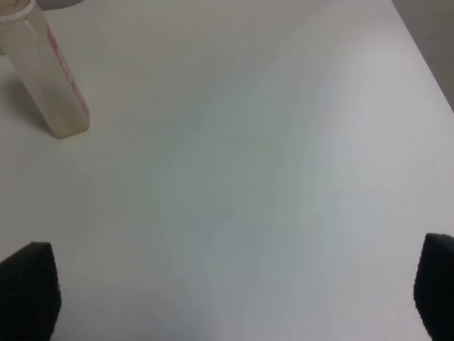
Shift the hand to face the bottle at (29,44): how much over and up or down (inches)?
left: 6.4 inches; up: 1.4 inches
